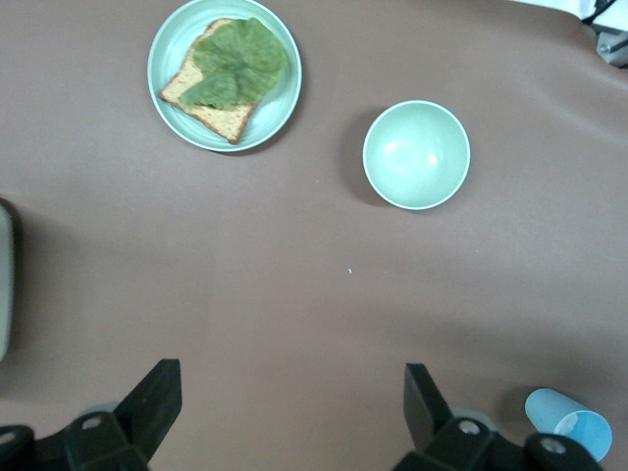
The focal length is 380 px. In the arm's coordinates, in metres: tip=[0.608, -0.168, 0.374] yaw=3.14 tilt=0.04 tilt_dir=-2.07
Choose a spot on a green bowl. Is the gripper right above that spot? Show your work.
Green bowl: pixel (417, 151)
Spot straight below the gripper: (305, 269)
Error right in the picture ≈ 0.157 m
Error up in the picture ≈ 0.160 m
Picture right, in the arm's axes = (cos(yaw), sin(yaw)) = (cos(3.14), sin(3.14)) = (-1.000, 0.002)
Picture up, in the arm's axes = (-sin(yaw), cos(yaw)) = (-0.002, -1.000)
Move = error right · picture right + error up · picture up = 0.157 · (-1.000, 0.002) + 0.160 · (-0.002, -1.000) = (-0.157, -0.160) m
Goal = tip + move = (0.608, -0.168) + (-0.157, -0.160) = (0.451, -0.328) m
Length of the move = √((-0.157)² + (-0.160)²) = 0.224 m
Lined up (within 0.02 m)? 0.224 ≥ 0.02, so no
